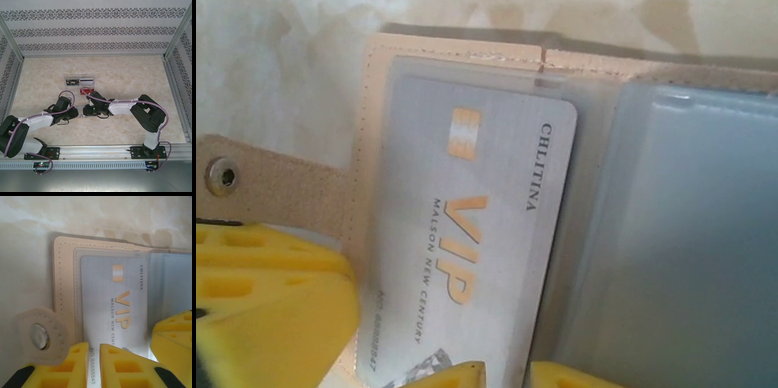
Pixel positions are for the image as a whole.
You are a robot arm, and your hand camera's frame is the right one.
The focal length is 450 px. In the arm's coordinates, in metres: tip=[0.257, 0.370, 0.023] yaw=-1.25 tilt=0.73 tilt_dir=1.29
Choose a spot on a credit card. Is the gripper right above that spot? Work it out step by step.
Credit card: at (467, 243)
Where the gripper would land: (520, 376)
Error right in the image ≈ -0.017 m
Error up in the image ≈ 0.027 m
Image right, in the arm's axes = (cos(yaw), sin(yaw)) = (cos(-1.25), sin(-1.25)) = (0.315, -0.949)
Image up, in the arm's axes = (-sin(yaw), cos(yaw)) = (0.949, 0.315)
Move = error right × image right + error up × image up = -0.017 × (0.315, -0.949) + 0.027 × (0.949, 0.315) = (0.020, 0.025) m
New position = tip + move = (0.257, 0.370) + (0.020, 0.025) = (0.277, 0.395) m
Length of the move = √(0.020² + 0.025²) = 0.032 m
Lined up (within 0.02 m)? 0.032 ≥ 0.02, so no
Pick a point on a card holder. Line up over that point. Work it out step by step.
Card holder: at (376, 61)
Where the gripper would land: (520, 376)
Error right in the image ≈ -0.055 m
Error up in the image ≈ 0.076 m
Image right, in the arm's axes = (cos(yaw), sin(yaw)) = (cos(-1.25), sin(-1.25)) = (0.315, -0.949)
Image up, in the arm's axes = (-sin(yaw), cos(yaw)) = (0.949, 0.315)
Move = error right × image right + error up × image up = -0.055 × (0.315, -0.949) + 0.076 × (0.949, 0.315) = (0.055, 0.076) m
New position = tip + move = (0.257, 0.370) + (0.055, 0.076) = (0.312, 0.446) m
Length of the move = √(0.055² + 0.076²) = 0.094 m
Lined up before moving (within 0.02 m)? 0.094 ≥ 0.02, so no
